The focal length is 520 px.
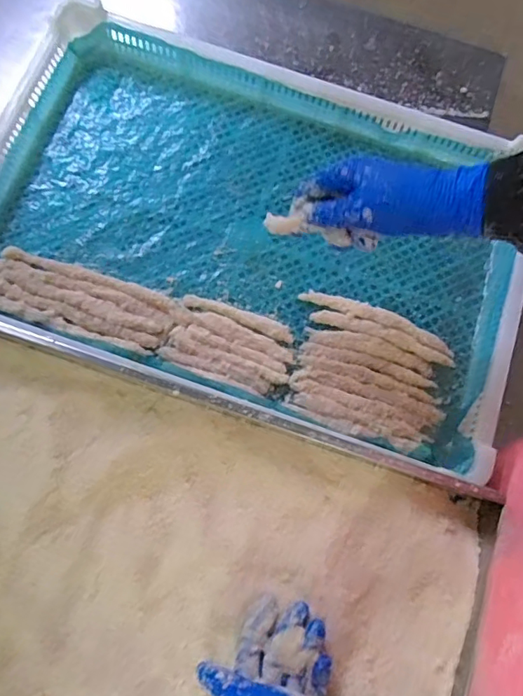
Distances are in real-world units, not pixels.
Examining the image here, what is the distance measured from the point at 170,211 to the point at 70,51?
0.233m

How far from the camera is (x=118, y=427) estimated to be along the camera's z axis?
0.504 m

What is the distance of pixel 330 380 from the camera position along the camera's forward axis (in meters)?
0.537

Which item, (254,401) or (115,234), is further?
(115,234)

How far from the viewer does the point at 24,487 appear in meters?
0.492

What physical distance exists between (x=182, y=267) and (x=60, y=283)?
0.131 metres

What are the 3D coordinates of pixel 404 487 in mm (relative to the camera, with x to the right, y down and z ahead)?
(132, 129, 476)

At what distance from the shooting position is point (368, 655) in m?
0.463

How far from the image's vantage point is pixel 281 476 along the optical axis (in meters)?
0.495

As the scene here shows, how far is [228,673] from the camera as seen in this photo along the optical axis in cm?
41.6

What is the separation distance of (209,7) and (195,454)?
1.928 feet

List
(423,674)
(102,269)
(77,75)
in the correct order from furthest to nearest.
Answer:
1. (77,75)
2. (102,269)
3. (423,674)

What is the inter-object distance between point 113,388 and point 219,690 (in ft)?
0.910

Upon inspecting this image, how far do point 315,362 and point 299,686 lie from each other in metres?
0.292

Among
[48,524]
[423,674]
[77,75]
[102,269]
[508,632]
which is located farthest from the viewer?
[77,75]

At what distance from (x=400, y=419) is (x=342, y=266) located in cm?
18.2

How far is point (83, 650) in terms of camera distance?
18.63 inches

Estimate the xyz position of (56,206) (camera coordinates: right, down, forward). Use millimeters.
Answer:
(-234, -161, 588)

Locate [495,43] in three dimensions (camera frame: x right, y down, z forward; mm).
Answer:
(1085, -1416, 2392)

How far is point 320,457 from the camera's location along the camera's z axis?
493 mm

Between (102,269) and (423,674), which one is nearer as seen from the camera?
(423,674)

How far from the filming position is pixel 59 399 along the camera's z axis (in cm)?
50.5

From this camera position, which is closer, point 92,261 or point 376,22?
point 92,261
